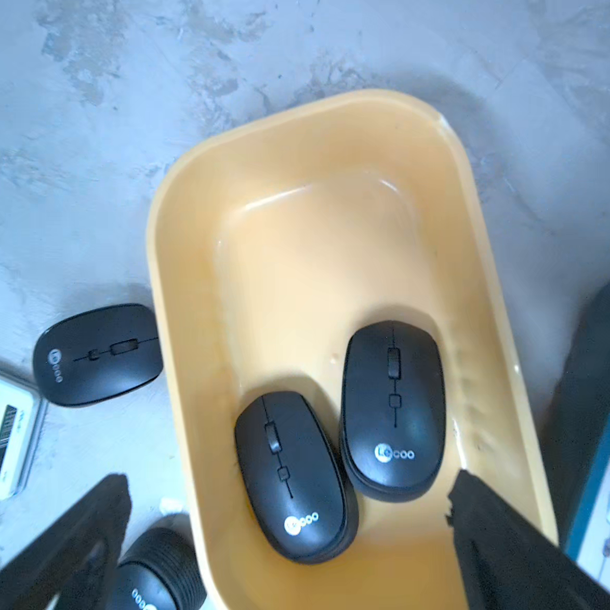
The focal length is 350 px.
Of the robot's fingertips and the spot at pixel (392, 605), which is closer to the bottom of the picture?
the spot at pixel (392, 605)
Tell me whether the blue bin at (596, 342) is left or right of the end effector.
right
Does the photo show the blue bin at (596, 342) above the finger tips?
yes
